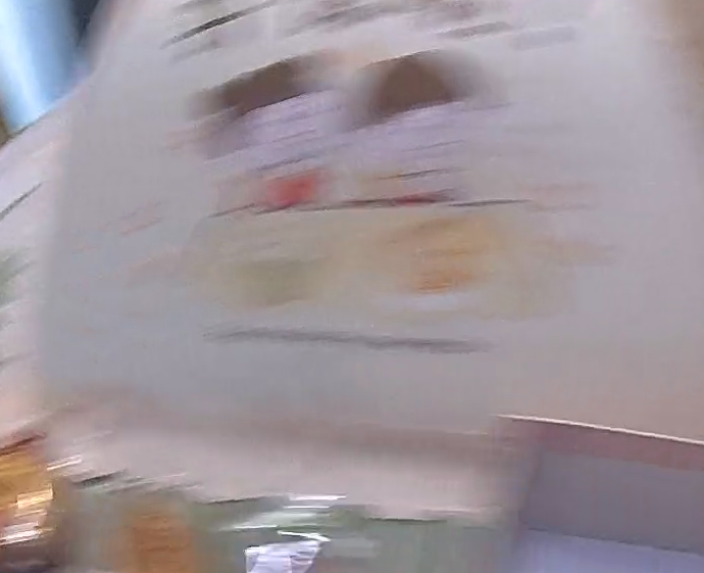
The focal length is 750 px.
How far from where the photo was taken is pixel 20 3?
2.746 metres

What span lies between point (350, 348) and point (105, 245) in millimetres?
133

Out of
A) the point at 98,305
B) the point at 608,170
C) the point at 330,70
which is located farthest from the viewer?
the point at 98,305

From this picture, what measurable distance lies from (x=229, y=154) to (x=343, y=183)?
5.5 cm

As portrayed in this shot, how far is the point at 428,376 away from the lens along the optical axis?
0.319 meters

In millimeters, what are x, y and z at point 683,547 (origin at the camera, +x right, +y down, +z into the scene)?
(130, 99, 265)

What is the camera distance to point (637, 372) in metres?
0.291

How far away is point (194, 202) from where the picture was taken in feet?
1.134

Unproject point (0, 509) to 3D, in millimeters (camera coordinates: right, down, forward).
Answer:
(-157, 90, 300)

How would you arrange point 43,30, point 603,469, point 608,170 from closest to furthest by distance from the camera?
1. point 603,469
2. point 608,170
3. point 43,30

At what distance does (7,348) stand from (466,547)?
1.010ft

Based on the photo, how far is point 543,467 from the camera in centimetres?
26.3

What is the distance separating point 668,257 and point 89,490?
0.925 ft

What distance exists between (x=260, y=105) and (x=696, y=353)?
21.3 centimetres

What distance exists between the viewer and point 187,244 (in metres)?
0.348

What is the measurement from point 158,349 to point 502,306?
0.163 metres

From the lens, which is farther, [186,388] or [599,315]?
[186,388]

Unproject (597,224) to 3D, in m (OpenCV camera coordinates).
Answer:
(0.097, -0.027, 0.296)

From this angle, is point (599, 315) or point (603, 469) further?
point (599, 315)

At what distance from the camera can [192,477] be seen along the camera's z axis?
1.117ft

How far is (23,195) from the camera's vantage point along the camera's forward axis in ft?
2.066

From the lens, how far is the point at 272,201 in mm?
335

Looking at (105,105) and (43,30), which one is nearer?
(105,105)
